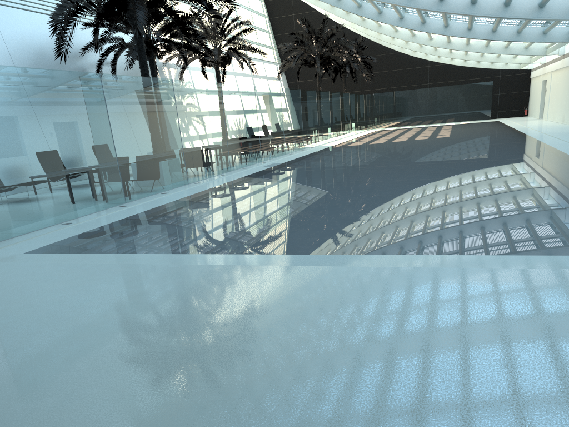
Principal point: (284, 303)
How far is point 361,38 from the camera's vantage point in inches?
1377

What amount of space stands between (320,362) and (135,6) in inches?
456

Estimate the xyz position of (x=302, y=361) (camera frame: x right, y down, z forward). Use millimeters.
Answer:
(113, 373, 3117)

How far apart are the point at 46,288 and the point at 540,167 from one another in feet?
34.2

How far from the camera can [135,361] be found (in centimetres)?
333

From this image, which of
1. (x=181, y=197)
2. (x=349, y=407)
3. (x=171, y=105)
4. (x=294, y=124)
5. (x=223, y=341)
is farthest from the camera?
(x=294, y=124)

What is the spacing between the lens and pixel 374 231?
21.2ft

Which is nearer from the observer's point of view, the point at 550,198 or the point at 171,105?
the point at 550,198

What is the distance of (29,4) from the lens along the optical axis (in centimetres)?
1681

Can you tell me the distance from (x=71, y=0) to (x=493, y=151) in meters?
12.3

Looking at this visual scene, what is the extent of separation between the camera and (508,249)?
5.17 m

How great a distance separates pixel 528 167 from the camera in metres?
10.9

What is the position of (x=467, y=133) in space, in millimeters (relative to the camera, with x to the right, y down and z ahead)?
(9112, -8455, 24109)

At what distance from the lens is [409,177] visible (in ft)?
36.6

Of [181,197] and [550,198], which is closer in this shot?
[550,198]

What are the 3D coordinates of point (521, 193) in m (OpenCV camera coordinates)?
(3.96, -1.85, 8.10)

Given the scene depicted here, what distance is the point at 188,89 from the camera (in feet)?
43.1

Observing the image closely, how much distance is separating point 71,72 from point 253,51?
17.6 metres

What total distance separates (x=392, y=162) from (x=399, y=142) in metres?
9.07

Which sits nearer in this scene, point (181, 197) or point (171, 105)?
point (181, 197)

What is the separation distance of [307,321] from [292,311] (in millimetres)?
256

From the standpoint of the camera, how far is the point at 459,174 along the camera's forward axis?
35.6ft

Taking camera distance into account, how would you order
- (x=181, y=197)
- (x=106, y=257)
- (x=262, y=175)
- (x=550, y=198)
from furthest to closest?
(x=262, y=175) > (x=181, y=197) > (x=550, y=198) > (x=106, y=257)
